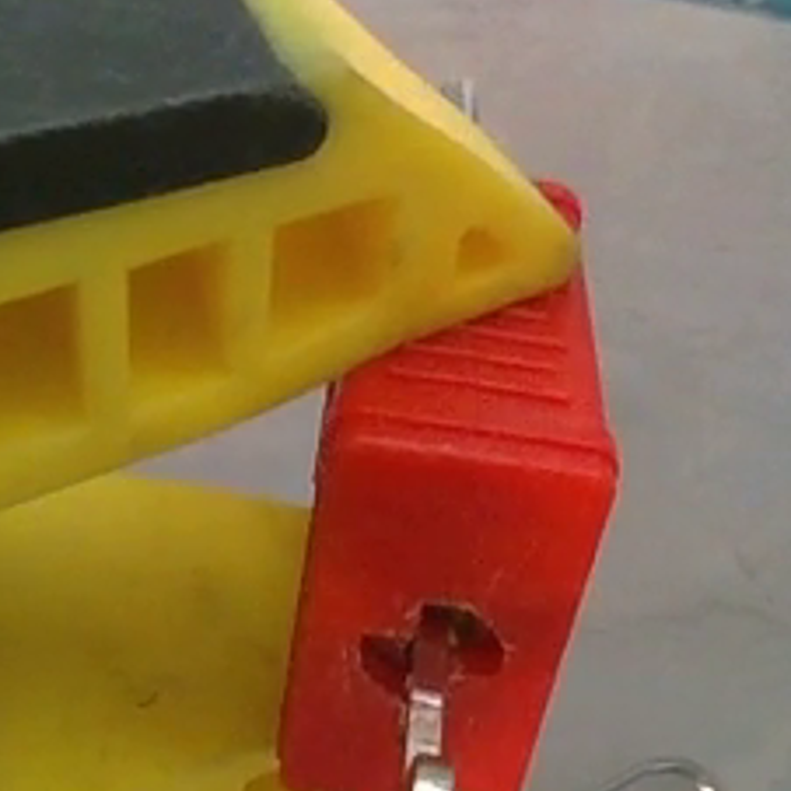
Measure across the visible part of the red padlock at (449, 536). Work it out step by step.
True size ≈ 2.0 cm
Opposite edges: (312, 517), (593, 556)
Apparent size = √((593 − 312)² + (556 − 517)²) = 284 px
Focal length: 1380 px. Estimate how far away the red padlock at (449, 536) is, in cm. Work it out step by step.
Distance from the camera = focal length × true size / apparent size = 1380 × 2.0 / 284 = 9.7 cm
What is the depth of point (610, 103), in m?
0.53
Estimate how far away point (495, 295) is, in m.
0.11
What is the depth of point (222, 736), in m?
0.12
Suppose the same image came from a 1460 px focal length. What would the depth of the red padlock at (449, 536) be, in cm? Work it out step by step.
Distance from the camera = focal length × true size / apparent size = 1460 × 2.0 / 284 = 10.3 cm
